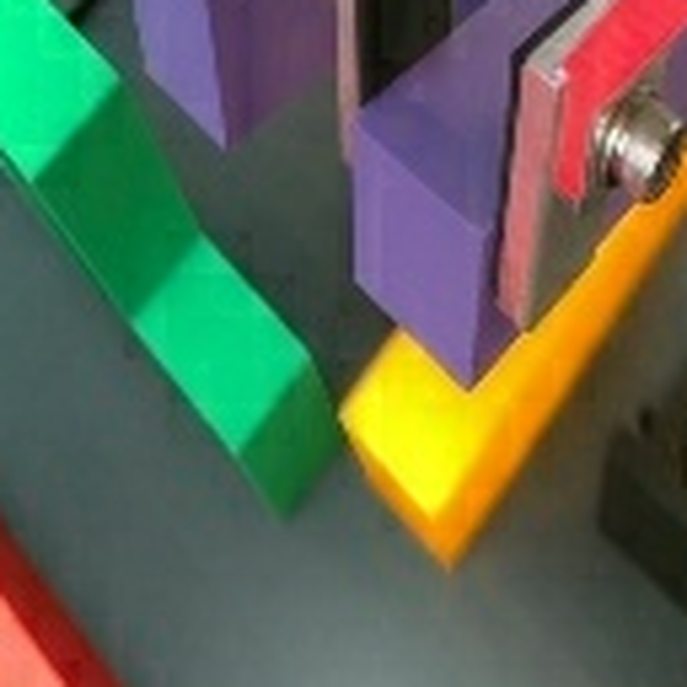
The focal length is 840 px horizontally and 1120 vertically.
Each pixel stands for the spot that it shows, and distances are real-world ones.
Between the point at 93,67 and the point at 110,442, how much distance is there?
11.3 cm

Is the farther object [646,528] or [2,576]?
[2,576]

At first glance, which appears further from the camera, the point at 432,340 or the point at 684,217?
the point at 684,217

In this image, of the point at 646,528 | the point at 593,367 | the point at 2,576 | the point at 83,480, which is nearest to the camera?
the point at 646,528

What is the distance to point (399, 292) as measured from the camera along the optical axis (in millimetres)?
160

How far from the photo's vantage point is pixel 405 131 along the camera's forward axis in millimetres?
148

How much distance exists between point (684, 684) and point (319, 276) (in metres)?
0.157

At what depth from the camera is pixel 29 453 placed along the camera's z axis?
0.305m

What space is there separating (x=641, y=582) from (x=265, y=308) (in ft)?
0.415

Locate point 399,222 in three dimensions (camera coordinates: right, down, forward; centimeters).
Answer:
(1.0, -1.6, 15.1)

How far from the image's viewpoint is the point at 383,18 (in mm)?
147

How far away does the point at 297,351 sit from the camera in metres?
0.242

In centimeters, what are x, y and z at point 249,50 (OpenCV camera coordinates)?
(-2.0, -4.8, 18.7)

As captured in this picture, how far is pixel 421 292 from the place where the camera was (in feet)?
0.505

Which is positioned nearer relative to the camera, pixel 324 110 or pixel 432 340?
pixel 432 340

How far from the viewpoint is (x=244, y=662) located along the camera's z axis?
0.855 feet

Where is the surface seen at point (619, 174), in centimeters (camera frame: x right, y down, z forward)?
(3.8, -1.8, 11.4)

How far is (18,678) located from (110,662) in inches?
2.21

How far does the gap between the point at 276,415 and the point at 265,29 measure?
0.286 feet

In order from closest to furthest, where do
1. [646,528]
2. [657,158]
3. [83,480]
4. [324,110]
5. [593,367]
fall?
[657,158], [646,528], [593,367], [83,480], [324,110]

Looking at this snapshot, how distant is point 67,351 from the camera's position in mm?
318

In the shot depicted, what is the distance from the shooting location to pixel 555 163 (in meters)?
0.117

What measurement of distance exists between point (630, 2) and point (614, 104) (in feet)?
0.035
